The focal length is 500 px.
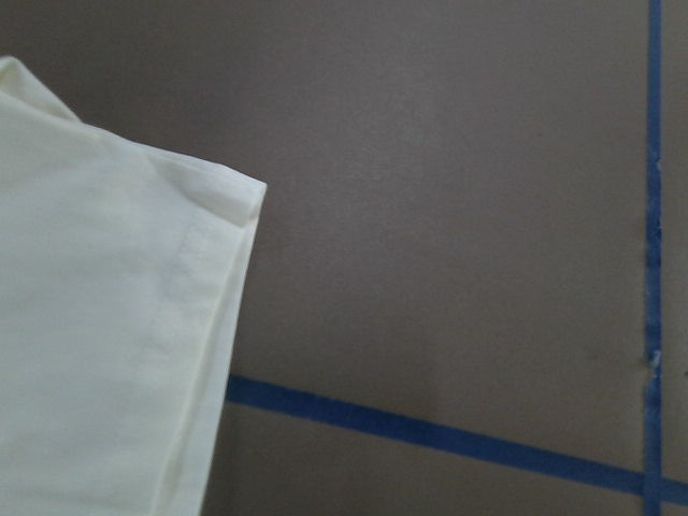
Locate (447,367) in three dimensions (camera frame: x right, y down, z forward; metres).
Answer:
(0.044, 0.048, 0.214)

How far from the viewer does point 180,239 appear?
0.616 ft

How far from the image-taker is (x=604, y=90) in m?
0.289

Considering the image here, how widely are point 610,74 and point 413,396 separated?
0.227 m

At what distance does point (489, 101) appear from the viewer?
0.261 m

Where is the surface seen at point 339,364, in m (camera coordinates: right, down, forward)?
(-0.003, 0.044, 0.201)

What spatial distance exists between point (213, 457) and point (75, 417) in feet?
0.157

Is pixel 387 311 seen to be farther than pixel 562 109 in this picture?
No

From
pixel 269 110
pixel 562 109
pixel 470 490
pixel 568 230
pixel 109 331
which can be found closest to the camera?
pixel 109 331

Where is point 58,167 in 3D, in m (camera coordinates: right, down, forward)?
(-0.103, -0.032, 0.178)

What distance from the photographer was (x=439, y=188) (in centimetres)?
23.7

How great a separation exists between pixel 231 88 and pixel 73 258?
0.099 metres

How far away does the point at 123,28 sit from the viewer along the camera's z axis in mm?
213

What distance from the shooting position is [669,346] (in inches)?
9.86

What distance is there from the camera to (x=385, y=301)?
214mm

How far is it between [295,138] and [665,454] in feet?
0.744

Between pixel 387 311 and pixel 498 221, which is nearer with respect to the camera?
pixel 387 311

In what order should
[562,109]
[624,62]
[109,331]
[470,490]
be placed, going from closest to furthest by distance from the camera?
1. [109,331]
2. [470,490]
3. [562,109]
4. [624,62]

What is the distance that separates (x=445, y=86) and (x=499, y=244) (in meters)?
0.086

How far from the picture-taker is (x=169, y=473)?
0.546ft

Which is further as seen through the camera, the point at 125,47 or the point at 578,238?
the point at 578,238

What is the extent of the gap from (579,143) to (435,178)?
0.309 ft

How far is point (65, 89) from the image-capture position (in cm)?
19.9
